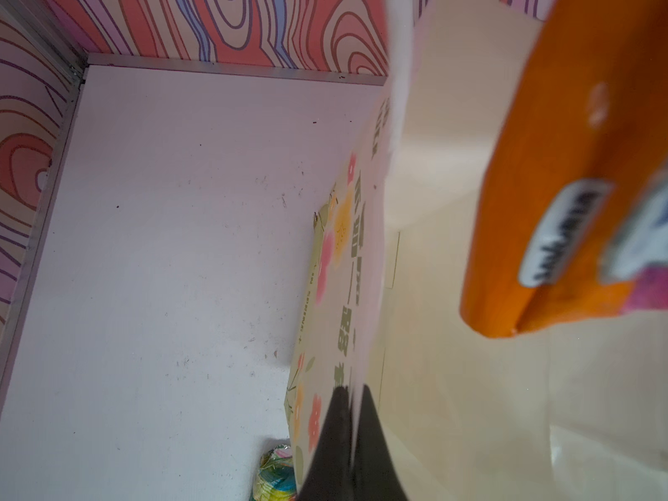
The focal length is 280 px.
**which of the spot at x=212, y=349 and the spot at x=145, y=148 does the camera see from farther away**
spot at x=145, y=148

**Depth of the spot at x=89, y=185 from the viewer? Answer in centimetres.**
40.7

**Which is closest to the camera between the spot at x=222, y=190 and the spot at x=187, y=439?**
spot at x=187, y=439

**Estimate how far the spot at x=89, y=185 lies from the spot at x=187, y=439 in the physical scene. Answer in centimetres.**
34.6

